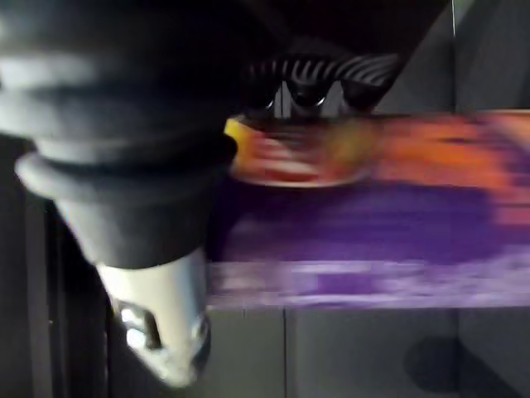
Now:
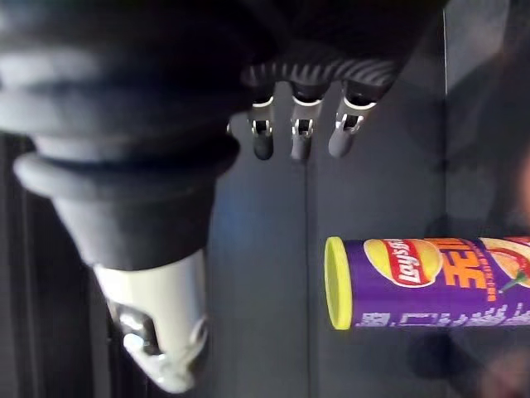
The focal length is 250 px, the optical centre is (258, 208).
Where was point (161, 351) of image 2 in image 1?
on the gripper
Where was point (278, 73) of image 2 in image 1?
on the gripper
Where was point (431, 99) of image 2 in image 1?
[439, 42]
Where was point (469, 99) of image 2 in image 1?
[483, 31]
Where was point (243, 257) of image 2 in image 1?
hidden
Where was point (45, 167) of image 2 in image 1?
on the gripper
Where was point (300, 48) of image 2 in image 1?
on the gripper
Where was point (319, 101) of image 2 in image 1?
on the gripper
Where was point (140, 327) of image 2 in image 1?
on the gripper
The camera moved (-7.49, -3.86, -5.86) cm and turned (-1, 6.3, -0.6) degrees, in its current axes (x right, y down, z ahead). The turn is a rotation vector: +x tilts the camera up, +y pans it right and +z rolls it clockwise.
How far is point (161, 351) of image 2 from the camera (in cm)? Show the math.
Same point in image 1: it moves with the camera, so can't triangulate
Depth by eye ≈ 7.4 cm
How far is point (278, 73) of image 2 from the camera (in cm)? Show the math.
Same point in image 1: it moves with the camera, so can't triangulate
Depth by eye ≈ 7.4 cm
